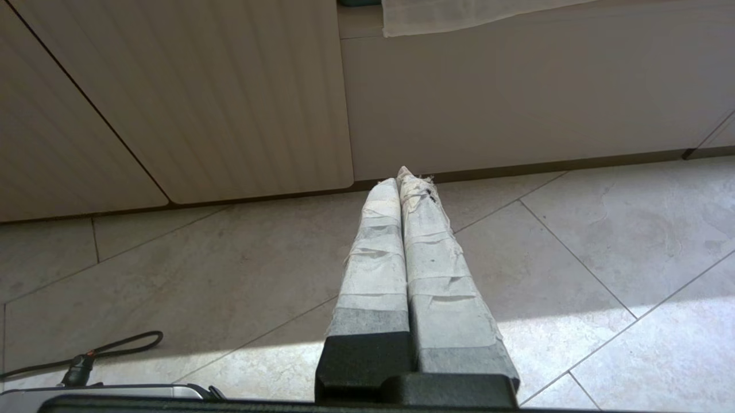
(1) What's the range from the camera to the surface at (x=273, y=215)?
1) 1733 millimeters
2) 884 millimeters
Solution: 2
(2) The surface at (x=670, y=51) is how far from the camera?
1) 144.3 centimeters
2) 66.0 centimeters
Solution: 2
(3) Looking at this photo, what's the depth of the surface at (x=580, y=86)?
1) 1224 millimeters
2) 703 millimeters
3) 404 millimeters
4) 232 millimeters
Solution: 2
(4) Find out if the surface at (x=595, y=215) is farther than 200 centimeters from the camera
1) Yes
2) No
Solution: 2
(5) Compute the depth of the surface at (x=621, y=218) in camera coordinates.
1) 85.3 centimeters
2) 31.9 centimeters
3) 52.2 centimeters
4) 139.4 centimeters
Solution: 1
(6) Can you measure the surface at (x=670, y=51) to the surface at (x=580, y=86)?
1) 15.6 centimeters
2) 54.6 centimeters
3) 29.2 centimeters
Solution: 1
